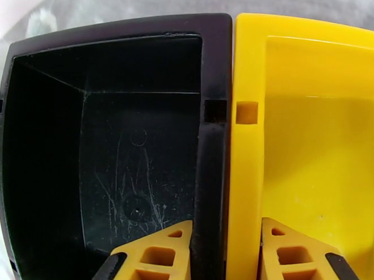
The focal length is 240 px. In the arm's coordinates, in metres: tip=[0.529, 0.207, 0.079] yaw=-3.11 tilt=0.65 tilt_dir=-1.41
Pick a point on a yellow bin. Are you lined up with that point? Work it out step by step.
Yellow bin: at (325, 153)
Spot straight below the gripper: (228, 230)
Error right in the image ≈ 0.058 m
Error up in the image ≈ 0.030 m
Image right, in the arm's axes = (cos(yaw), sin(yaw)) = (cos(-3.11), sin(-3.11)) = (-1.000, -0.032)
Image up, in the arm's axes = (-sin(yaw), cos(yaw)) = (0.032, -1.000)
Move = error right * image right + error up * image up = 0.058 * (-1.000, -0.032) + 0.030 * (0.032, -1.000) = (-0.057, -0.032) m
New position = tip + move = (0.529, 0.207) + (-0.057, -0.032) = (0.472, 0.175) m
Distance to move = sqrt((-0.057)^2 + (-0.032)^2) = 0.065 m
Lined up (within 0.02 m)? 0.065 >= 0.02, so no
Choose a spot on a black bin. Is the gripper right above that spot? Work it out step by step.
Black bin: at (103, 136)
Spot straight below the gripper: (228, 230)
Error right in the image ≈ -0.093 m
Error up in the image ≈ 0.042 m
Image right, in the arm's axes = (cos(yaw), sin(yaw)) = (cos(-3.11), sin(-3.11)) = (-1.000, -0.032)
Image up, in the arm's axes = (-sin(yaw), cos(yaw)) = (0.032, -1.000)
Move = error right * image right + error up * image up = -0.093 * (-1.000, -0.032) + 0.042 * (0.032, -1.000) = (0.094, -0.039) m
New position = tip + move = (0.529, 0.207) + (0.094, -0.039) = (0.623, 0.168) m
Distance to move = sqrt(0.094^2 + (-0.039)^2) = 0.102 m
Lined up (within 0.02 m)? 0.102 >= 0.02, so no
